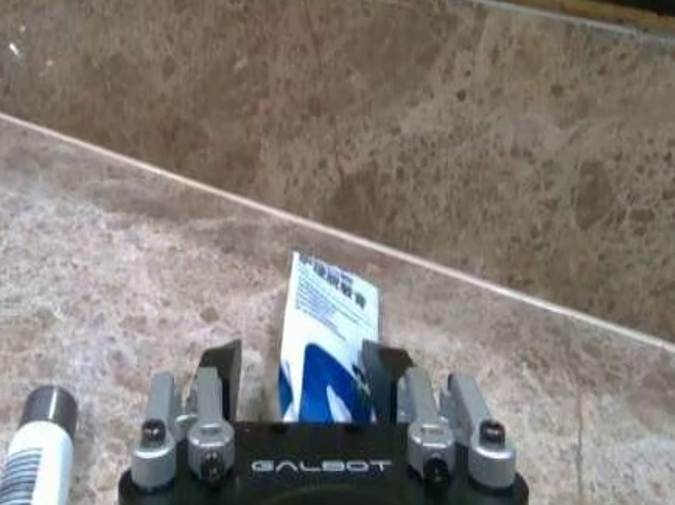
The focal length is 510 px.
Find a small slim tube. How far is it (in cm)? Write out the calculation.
Position in the image: (33, 490)
Edges: (2, 471), (68, 489)
Size in the image = √((68 − 2)² + (489 − 471)²) = 68 px
Physical size ≈ 2.4 cm
Depth = focal length × physical size ÷ size in the image = 510 × 2.4 ÷ 68 = 18.0 cm
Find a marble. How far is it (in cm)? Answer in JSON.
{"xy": [576, 163], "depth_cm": 27.0}
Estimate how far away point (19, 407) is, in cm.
21.7
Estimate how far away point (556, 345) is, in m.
0.27
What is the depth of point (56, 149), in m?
0.38
